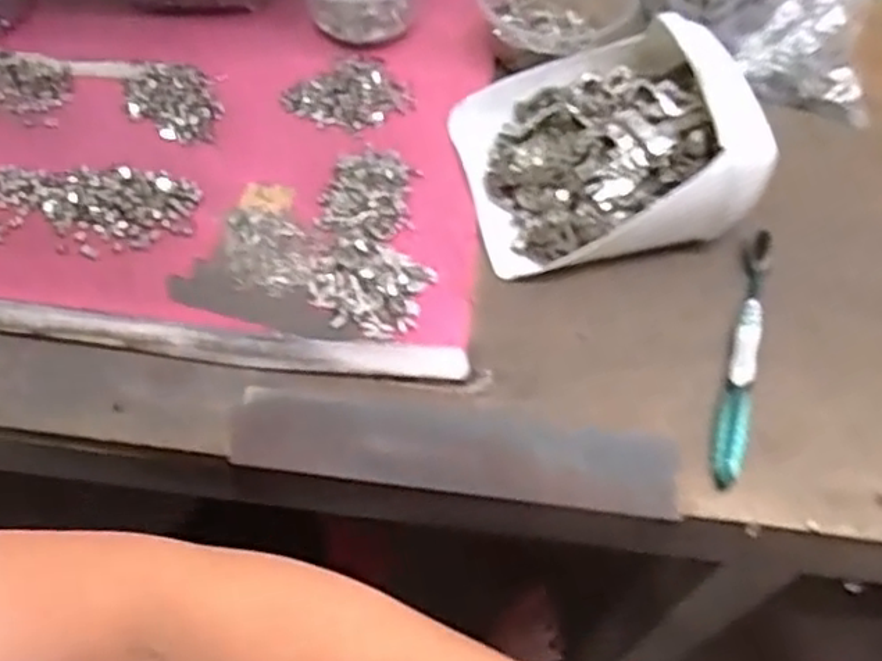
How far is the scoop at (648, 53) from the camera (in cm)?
55.6
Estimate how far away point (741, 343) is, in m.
0.514
